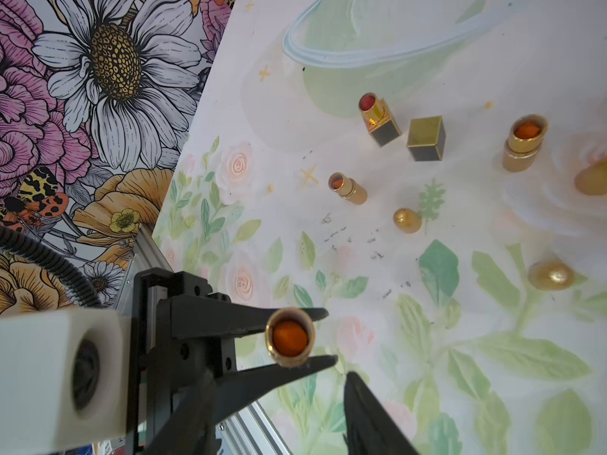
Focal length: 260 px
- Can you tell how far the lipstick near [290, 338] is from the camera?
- 10.3cm
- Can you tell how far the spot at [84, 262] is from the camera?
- 51.5cm
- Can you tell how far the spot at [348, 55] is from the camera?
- 32.1cm
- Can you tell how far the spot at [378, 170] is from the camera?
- 28.4cm
